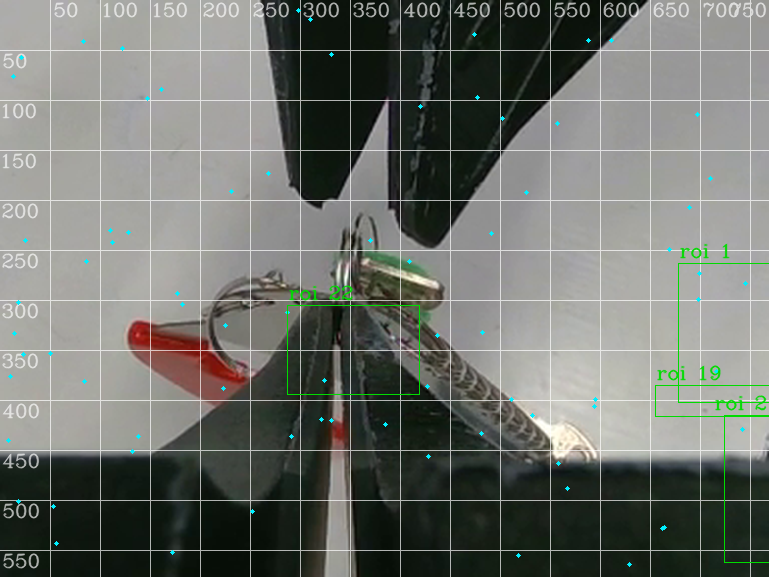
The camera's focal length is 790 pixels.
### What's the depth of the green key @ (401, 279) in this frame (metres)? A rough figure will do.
About 0.17 m

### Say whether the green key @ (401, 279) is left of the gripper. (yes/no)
No

